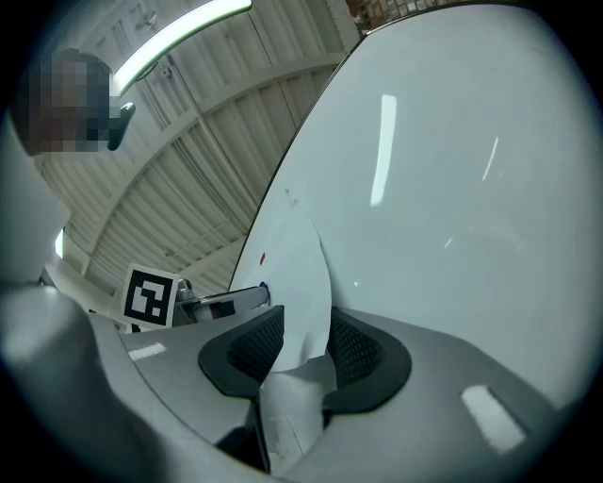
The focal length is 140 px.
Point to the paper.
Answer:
[300, 274]

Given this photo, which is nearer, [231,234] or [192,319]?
[192,319]

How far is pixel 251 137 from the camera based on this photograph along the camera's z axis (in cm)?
111.8

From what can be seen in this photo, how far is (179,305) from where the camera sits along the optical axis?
0.12 meters

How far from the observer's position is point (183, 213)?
135.6 centimetres

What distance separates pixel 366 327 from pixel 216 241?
210.2cm

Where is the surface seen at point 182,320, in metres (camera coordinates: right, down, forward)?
(-0.136, 0.093, 0.120)

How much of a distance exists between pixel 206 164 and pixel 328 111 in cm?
145.8

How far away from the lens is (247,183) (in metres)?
1.42

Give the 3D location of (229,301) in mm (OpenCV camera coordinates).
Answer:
(-95, 82, 166)

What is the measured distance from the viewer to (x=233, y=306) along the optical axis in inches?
6.60

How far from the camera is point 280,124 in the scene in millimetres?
1107

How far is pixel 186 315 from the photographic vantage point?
0.405 ft

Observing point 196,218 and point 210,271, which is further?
point 210,271

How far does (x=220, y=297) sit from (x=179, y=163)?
159.8 centimetres

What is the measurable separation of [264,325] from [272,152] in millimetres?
1534

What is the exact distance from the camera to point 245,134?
1084 mm

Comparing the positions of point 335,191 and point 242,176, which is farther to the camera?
point 242,176
